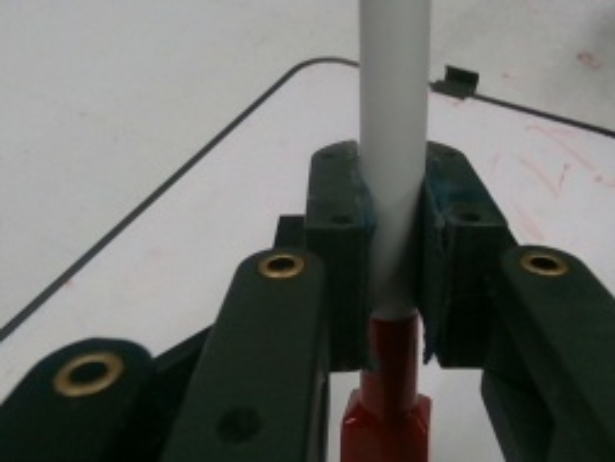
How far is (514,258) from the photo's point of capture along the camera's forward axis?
0.069 metres

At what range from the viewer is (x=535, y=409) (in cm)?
6.2

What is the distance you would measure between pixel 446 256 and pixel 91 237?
0.152m

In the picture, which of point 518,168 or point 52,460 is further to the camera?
point 518,168

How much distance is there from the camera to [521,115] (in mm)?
219

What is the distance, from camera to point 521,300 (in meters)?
0.062

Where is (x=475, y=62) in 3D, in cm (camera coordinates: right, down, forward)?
(8.4, -8.5, 25.7)

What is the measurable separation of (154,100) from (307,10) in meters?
0.112

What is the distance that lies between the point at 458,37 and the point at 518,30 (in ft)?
0.115

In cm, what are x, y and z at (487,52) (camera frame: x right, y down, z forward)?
(9.3, -9.2, 26.2)

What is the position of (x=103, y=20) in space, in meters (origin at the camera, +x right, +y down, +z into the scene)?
(-0.115, -0.120, 0.308)

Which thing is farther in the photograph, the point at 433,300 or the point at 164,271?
the point at 164,271

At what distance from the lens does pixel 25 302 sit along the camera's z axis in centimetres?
17.5

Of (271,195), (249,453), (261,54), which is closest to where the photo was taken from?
(249,453)

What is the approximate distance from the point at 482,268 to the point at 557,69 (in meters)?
0.218

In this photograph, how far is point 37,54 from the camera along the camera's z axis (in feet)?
0.935

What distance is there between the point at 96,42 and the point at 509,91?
216mm

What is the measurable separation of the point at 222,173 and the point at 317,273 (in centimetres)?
14.4

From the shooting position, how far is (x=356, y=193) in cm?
8.4

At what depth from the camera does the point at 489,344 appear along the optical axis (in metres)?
0.075

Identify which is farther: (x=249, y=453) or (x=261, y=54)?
(x=261, y=54)

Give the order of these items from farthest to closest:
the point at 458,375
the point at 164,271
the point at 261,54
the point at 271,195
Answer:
the point at 261,54 > the point at 271,195 > the point at 164,271 > the point at 458,375

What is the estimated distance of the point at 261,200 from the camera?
0.195 meters
